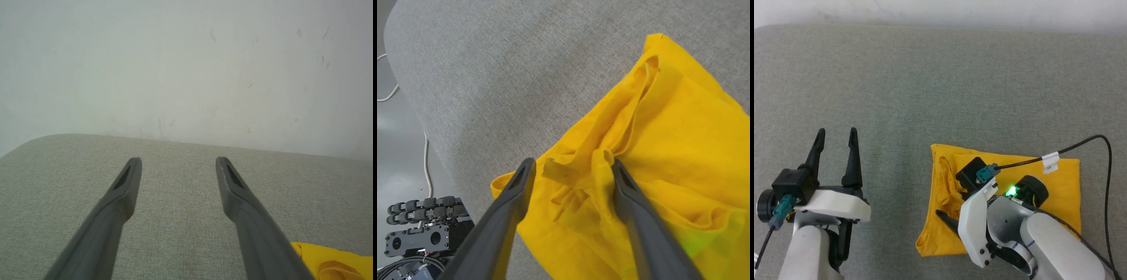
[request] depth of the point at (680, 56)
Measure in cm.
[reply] 11.9 centimetres
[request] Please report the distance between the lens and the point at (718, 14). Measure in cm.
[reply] 13.6 centimetres
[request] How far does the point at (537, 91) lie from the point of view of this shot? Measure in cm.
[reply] 16.3 centimetres
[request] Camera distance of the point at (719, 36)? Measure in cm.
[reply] 13.1 centimetres
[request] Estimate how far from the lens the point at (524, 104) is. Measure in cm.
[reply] 16.5 centimetres
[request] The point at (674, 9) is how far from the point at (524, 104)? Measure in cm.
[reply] 14.3 centimetres
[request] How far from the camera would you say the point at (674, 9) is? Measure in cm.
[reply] 14.5 centimetres
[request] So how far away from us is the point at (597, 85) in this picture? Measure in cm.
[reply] 14.6 centimetres
